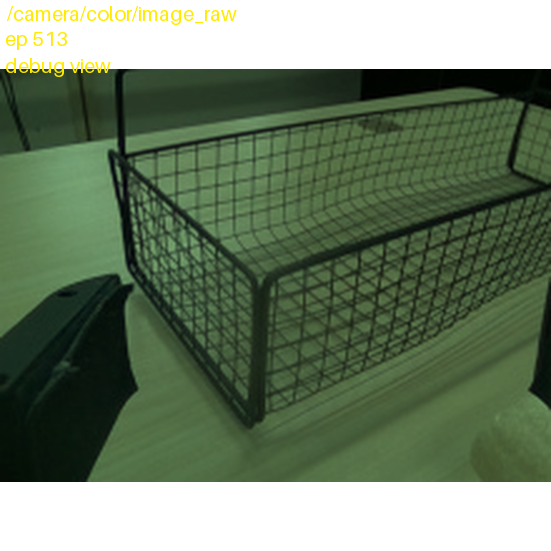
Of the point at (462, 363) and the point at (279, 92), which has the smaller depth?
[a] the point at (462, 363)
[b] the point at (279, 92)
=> a
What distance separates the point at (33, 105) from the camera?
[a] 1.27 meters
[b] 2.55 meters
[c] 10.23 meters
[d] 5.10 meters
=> a
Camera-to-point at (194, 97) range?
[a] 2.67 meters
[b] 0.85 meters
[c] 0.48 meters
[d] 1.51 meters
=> d
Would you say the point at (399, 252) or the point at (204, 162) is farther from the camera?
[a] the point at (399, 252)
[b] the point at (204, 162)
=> b
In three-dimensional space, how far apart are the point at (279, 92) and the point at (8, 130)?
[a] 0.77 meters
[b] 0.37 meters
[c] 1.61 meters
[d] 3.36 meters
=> a
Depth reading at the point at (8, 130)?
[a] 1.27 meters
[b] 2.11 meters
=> a
